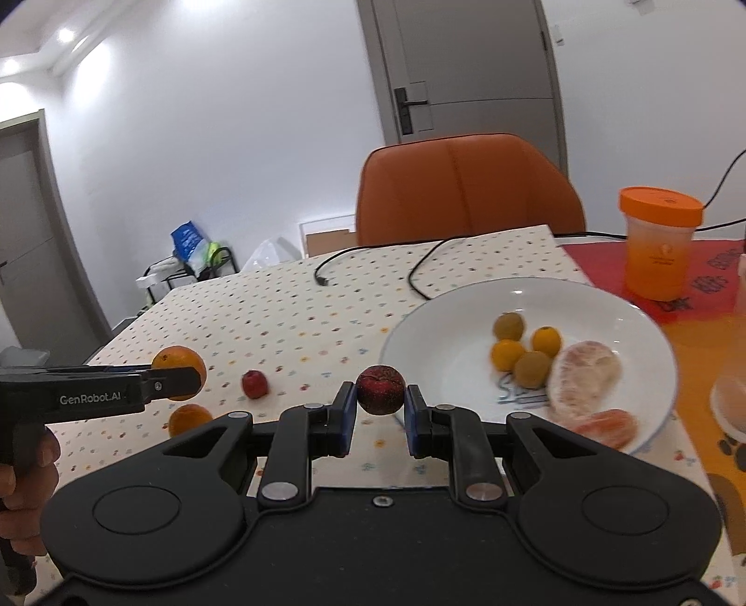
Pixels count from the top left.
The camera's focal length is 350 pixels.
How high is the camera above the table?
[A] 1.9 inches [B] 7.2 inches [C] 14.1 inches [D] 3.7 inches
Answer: [B]
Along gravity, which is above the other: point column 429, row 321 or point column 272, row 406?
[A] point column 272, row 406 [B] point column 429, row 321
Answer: [B]
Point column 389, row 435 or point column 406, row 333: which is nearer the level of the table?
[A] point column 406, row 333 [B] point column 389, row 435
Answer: [B]
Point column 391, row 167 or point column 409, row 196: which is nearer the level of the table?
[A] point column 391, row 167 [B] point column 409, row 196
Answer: [B]
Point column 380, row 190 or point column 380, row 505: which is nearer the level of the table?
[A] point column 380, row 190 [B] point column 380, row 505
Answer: [A]
